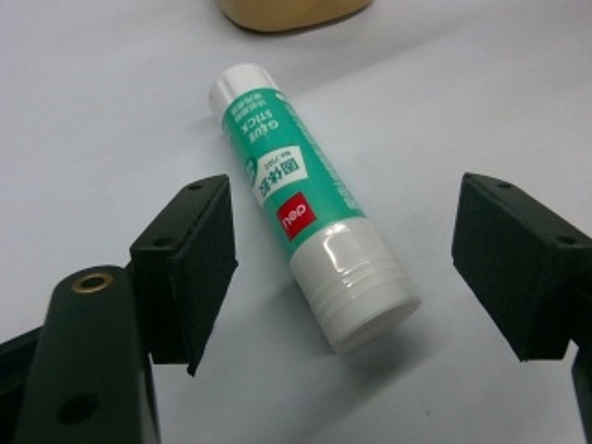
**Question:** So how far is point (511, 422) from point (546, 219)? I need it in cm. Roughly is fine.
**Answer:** 5 cm

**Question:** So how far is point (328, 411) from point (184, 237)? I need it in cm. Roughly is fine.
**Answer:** 6 cm

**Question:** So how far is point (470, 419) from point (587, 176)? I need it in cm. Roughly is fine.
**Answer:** 10 cm

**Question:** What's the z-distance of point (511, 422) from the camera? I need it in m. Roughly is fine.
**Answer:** 0.10 m

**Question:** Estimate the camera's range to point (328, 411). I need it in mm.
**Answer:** 101 mm

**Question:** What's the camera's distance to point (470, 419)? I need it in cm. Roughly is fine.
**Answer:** 10 cm

